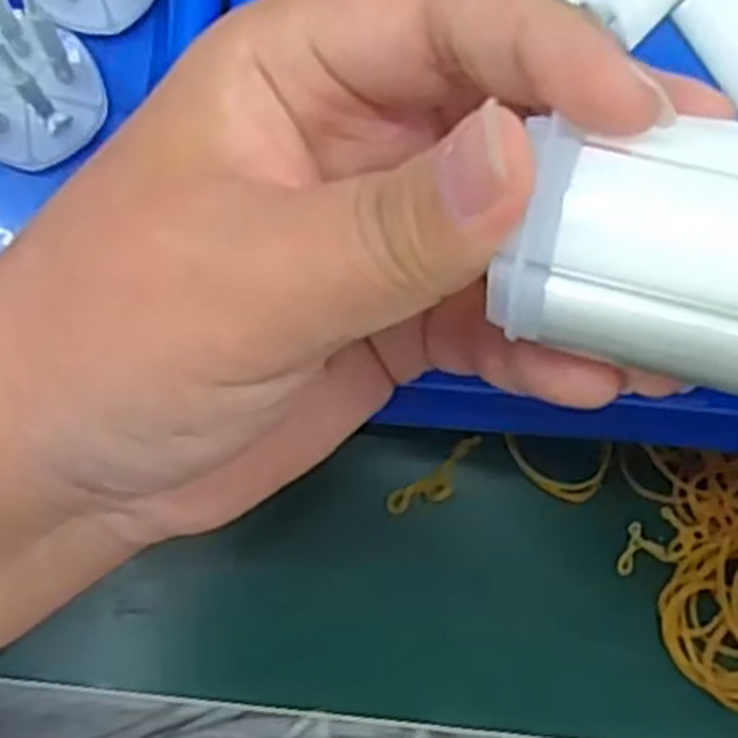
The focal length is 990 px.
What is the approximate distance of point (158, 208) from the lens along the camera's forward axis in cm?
16.6

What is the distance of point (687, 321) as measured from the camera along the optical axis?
0.144 metres

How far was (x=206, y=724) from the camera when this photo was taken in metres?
0.397

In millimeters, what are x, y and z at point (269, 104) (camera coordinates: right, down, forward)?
(-17, -47, 175)

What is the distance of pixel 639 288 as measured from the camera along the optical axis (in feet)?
0.471

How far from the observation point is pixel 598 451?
28.8 cm

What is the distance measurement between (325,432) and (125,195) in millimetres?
70

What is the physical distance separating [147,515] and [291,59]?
0.096m

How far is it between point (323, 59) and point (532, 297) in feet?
0.190

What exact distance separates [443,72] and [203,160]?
1.73 inches

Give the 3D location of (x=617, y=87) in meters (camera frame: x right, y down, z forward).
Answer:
(0.035, -0.040, 0.136)

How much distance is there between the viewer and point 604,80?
0.137 metres

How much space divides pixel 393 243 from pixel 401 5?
43mm

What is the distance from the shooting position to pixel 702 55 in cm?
28.7

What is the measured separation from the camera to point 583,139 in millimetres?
145

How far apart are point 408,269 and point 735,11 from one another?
0.615 ft

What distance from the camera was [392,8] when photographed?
6.37 inches

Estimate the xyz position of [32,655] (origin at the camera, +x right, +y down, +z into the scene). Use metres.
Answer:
(-0.089, 0.076, 0.280)
